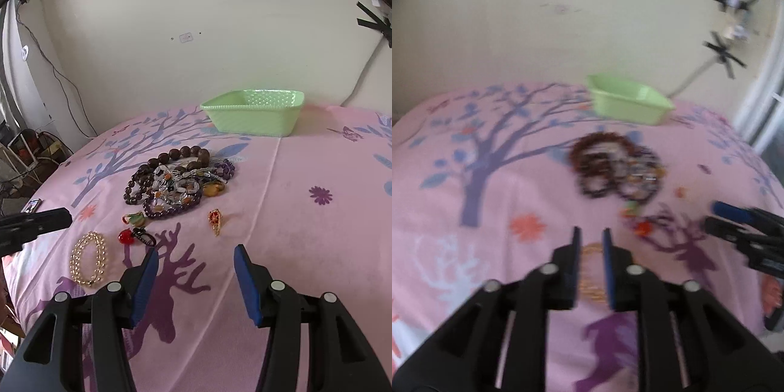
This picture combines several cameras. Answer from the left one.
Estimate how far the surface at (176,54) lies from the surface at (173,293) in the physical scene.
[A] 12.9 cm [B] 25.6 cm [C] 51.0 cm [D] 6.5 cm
C
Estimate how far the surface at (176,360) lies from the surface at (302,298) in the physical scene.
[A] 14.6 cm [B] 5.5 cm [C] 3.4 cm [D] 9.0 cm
D
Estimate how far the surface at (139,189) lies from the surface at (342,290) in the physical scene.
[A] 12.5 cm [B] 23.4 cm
B
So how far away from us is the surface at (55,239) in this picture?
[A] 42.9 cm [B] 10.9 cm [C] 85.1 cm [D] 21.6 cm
D
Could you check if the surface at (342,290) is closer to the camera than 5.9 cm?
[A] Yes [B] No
B
